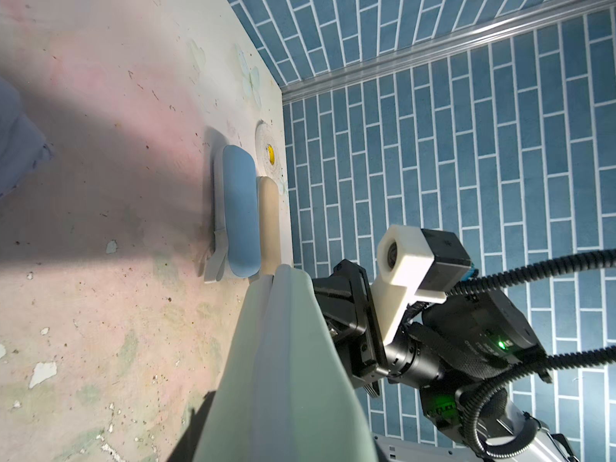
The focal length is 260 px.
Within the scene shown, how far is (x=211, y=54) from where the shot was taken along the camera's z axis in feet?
1.268

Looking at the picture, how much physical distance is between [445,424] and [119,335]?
30.3 centimetres

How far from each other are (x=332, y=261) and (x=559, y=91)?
23.91 inches

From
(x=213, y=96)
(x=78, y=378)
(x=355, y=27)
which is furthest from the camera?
(x=355, y=27)

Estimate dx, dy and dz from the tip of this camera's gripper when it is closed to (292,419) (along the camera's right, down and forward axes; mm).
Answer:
(7, -5, -19)

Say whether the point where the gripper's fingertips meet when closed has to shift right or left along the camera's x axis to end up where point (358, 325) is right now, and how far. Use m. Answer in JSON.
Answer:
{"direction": "right", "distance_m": 0.050}

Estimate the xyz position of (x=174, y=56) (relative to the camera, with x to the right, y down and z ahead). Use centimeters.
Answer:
(-16.1, -19.5, 30.4)

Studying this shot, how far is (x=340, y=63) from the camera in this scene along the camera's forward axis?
69.5cm

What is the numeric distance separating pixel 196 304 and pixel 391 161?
0.609m

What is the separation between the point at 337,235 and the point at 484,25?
54.1 centimetres

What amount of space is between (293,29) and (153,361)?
0.627 metres

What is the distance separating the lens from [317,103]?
0.770m

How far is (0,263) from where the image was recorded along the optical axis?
0.131m

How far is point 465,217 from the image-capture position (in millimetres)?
688

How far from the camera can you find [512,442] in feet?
0.897

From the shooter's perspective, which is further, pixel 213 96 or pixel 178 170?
pixel 213 96

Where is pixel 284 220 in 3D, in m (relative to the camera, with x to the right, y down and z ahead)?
(-0.063, -0.022, 0.663)

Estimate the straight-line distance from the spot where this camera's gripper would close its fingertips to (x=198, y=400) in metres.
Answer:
0.265

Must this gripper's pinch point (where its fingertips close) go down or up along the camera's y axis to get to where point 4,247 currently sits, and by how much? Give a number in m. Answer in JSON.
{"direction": "up", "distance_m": 0.048}

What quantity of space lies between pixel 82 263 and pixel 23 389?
81mm

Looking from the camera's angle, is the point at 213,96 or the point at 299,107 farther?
the point at 299,107

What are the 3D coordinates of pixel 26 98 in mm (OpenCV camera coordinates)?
(-185, -82, 154)

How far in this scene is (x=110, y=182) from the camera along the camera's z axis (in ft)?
0.676

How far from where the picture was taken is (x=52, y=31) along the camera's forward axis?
174mm

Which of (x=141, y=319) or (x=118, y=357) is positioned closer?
(x=118, y=357)

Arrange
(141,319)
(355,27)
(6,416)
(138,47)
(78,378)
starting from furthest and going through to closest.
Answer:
(355,27) > (138,47) > (141,319) > (78,378) > (6,416)

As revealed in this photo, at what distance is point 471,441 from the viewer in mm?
245
